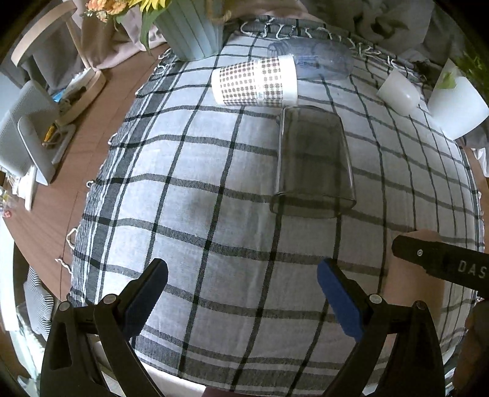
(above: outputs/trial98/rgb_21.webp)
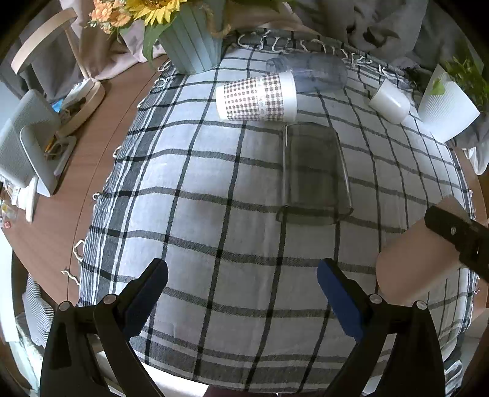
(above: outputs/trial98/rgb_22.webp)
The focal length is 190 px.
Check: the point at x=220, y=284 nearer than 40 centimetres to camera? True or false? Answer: true
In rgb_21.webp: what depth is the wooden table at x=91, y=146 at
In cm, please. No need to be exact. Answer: 23 centimetres
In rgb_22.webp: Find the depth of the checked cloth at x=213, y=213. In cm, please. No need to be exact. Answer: 20 centimetres
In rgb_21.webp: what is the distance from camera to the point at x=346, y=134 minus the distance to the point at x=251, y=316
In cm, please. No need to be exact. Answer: 5 centimetres
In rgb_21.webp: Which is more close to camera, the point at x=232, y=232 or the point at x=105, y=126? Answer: the point at x=232, y=232
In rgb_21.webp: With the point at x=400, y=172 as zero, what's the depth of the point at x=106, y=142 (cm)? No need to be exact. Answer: 5 centimetres
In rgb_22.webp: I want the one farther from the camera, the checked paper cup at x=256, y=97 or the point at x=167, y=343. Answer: the checked paper cup at x=256, y=97
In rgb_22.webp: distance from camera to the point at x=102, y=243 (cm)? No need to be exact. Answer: 19 centimetres
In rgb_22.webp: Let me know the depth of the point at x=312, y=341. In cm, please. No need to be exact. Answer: 15 centimetres
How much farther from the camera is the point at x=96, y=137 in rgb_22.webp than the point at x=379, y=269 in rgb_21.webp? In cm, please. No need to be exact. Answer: 12 centimetres
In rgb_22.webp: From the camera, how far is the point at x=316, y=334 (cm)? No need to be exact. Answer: 15 centimetres
